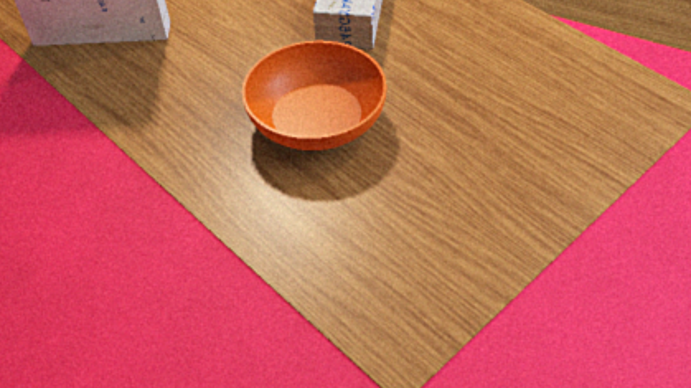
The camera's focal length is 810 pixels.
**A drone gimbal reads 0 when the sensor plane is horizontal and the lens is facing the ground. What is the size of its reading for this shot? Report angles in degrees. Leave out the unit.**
40

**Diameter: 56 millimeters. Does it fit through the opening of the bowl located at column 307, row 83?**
Yes

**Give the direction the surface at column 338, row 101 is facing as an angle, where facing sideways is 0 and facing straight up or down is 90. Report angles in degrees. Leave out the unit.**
90

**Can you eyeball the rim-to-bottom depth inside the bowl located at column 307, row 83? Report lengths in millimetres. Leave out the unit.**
24

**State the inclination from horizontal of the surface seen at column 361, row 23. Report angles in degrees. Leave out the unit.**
89

